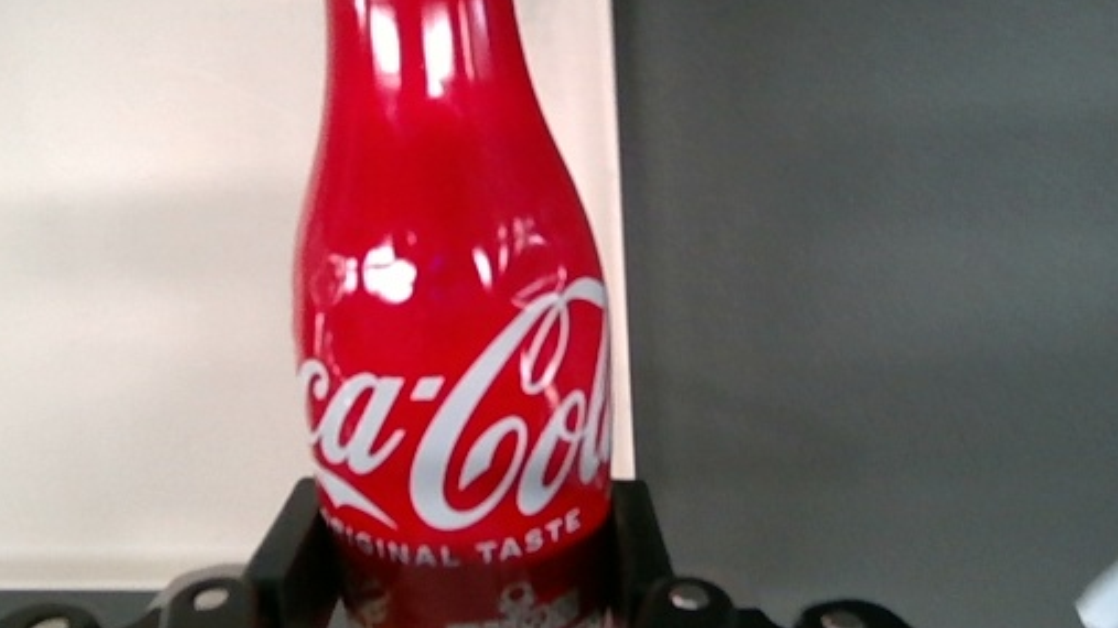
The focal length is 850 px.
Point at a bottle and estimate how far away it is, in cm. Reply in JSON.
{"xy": [448, 274], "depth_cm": 11.1}
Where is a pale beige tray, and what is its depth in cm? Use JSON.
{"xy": [60, 31], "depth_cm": 27.1}
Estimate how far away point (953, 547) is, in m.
0.28
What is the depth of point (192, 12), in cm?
26.5
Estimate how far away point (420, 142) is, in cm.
11.3
